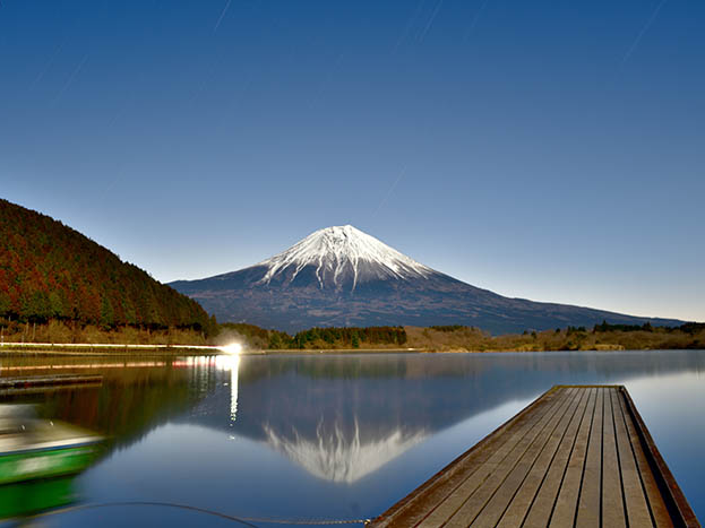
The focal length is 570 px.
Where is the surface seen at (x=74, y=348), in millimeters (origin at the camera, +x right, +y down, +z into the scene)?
(-37491, 11461, 76604)

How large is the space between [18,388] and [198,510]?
2265cm

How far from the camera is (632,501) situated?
7817 mm

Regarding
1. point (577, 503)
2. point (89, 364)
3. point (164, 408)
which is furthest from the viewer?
point (89, 364)

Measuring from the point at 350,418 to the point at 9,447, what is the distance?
12195 millimetres

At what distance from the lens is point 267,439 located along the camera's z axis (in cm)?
1718

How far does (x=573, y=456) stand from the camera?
10.9 meters

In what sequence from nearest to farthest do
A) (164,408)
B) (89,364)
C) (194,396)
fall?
(164,408)
(194,396)
(89,364)

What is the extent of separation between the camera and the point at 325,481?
12.3m

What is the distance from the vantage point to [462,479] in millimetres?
8879

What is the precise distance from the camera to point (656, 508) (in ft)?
24.6

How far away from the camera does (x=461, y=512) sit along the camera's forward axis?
719cm

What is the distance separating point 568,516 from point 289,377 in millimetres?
39752

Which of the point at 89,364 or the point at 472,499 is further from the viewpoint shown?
the point at 89,364

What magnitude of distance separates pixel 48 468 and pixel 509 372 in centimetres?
4718

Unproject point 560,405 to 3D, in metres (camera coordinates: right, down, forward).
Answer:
(7.25, 4.94, 20.18)

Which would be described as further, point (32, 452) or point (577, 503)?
point (32, 452)

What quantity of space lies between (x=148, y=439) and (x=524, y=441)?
10.5 metres

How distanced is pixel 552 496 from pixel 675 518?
1459mm

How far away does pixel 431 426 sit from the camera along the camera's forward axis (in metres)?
19.8

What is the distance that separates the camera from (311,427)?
19520 millimetres

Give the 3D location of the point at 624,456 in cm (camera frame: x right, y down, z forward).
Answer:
(513, 364, 1097)

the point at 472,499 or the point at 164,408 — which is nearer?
the point at 472,499
